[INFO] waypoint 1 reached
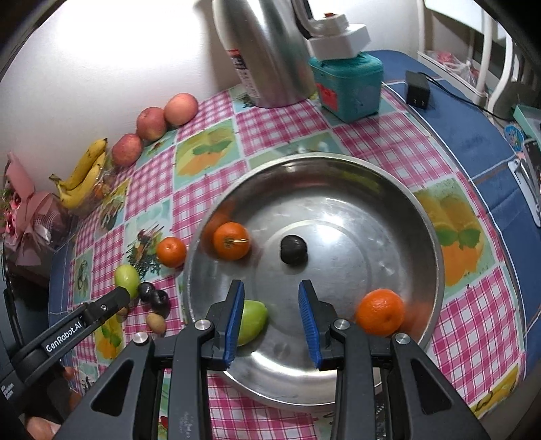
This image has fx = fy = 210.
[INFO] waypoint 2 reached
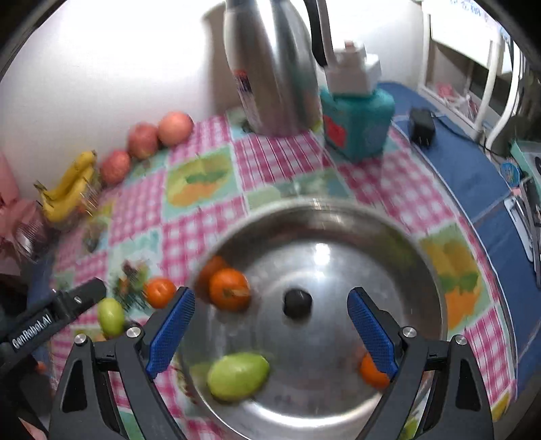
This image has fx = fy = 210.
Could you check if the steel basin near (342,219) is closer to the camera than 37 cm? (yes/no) Yes.
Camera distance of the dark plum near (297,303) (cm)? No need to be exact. 16 cm.
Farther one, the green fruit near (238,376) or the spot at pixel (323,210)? The spot at pixel (323,210).
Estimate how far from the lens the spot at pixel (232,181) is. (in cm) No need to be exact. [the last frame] 27 cm.
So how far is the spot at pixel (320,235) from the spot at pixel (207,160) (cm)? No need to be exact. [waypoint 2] 21 cm.
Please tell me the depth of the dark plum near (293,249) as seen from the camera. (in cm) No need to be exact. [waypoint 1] 18 cm.
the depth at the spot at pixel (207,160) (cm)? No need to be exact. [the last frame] 30 cm.
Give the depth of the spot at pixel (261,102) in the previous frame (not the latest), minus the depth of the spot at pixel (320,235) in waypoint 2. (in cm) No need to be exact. 9 cm.
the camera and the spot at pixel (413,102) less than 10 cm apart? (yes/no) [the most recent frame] No.
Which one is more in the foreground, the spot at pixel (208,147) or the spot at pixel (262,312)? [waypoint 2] The spot at pixel (262,312).
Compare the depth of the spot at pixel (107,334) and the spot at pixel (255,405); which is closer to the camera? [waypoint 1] The spot at pixel (255,405).
